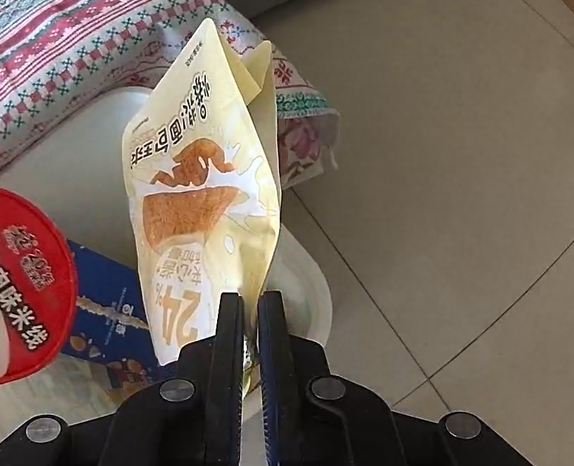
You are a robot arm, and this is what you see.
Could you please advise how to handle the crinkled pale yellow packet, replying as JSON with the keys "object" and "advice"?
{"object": "crinkled pale yellow packet", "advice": "Pinch it gently but firmly near one edge, as it is thin and flexible and may fold or slip."}

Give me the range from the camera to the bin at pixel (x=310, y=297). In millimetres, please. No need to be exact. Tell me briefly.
Looks like 224 mm.

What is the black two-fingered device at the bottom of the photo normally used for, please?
Grasping and holding objects

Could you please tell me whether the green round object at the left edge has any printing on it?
The round object at the left edge is actually red rather than green, and it does have pale printing on it.

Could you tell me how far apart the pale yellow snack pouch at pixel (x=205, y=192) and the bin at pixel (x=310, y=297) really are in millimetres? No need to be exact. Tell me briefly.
Estimated: 91 mm.

